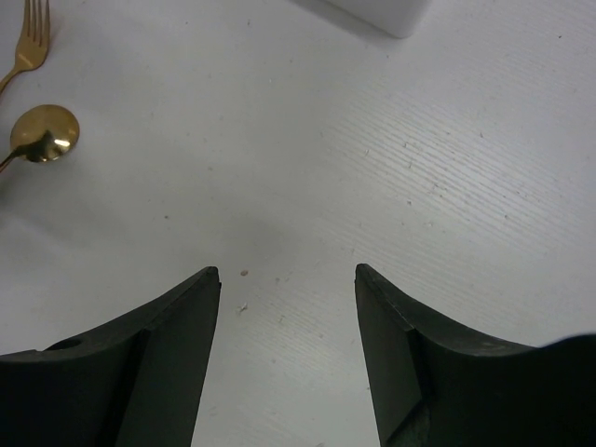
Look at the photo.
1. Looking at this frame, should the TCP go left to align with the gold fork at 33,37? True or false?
true
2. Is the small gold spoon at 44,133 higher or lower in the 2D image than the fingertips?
In the 2D image, the small gold spoon at 44,133 appears higher than the fingertips.
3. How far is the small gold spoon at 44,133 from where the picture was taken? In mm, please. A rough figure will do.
I'd estimate 269 millimeters.
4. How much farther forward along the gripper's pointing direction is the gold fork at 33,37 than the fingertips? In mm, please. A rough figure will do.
That'd be 190 millimeters.
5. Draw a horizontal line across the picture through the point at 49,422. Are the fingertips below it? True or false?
False.
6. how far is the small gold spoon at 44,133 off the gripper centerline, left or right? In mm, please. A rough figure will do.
It comes to 183 millimeters left.
